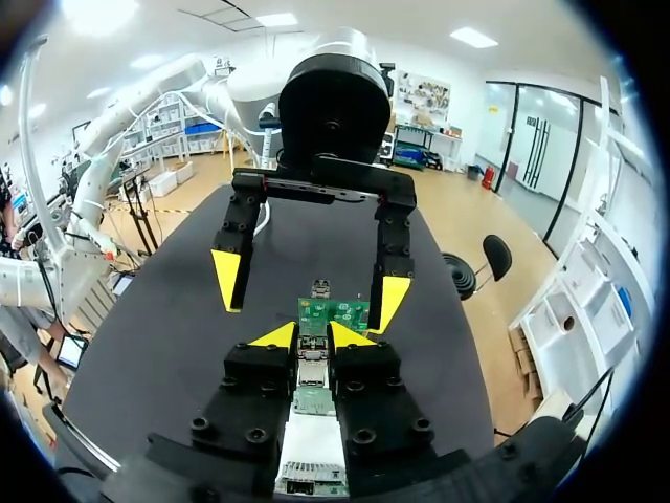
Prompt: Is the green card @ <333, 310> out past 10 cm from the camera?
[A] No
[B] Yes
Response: B

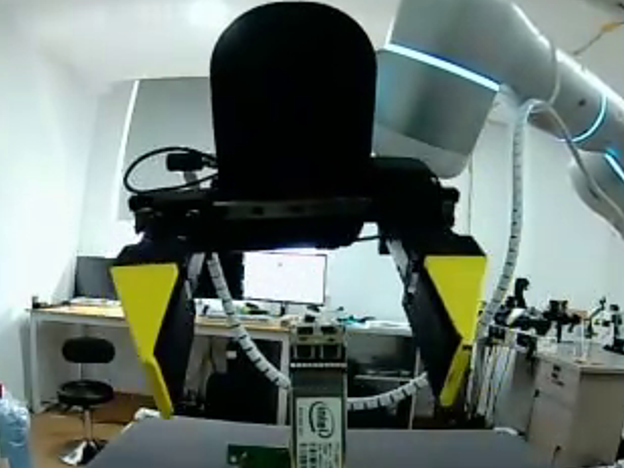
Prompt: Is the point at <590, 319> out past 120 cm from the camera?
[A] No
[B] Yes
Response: B

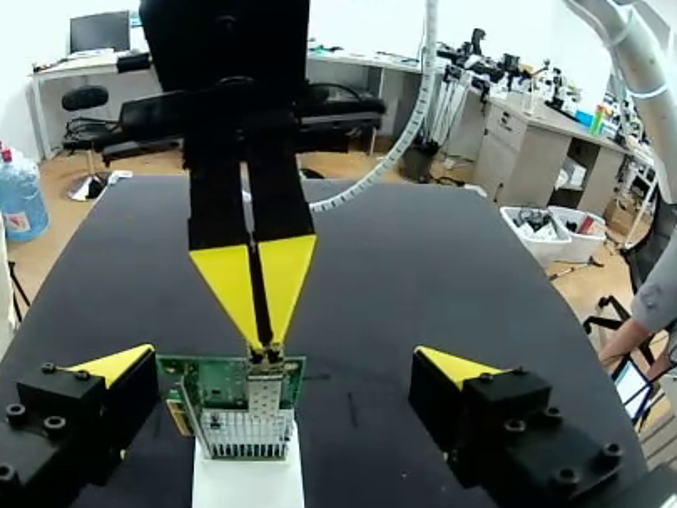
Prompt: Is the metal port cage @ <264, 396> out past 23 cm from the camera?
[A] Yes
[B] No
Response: B

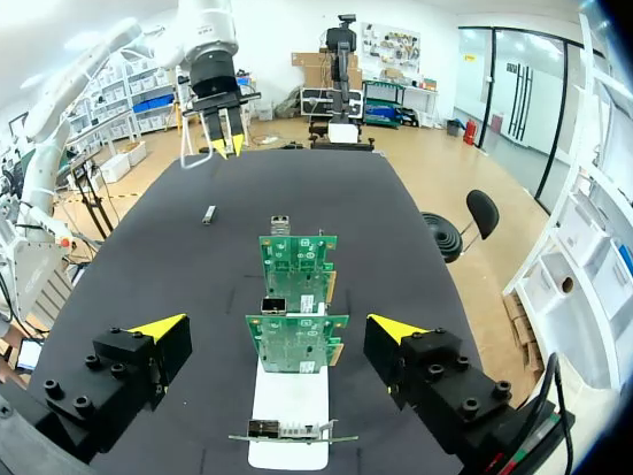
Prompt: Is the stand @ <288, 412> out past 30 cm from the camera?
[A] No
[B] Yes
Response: A

